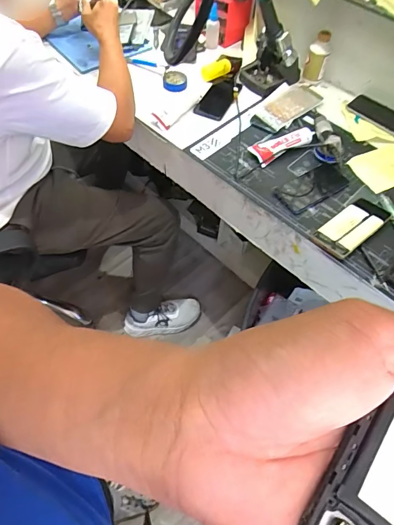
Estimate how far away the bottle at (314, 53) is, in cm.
94.8
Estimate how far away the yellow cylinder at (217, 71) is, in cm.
99.6
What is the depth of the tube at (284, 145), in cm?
84.2
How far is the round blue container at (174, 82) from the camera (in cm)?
96.3
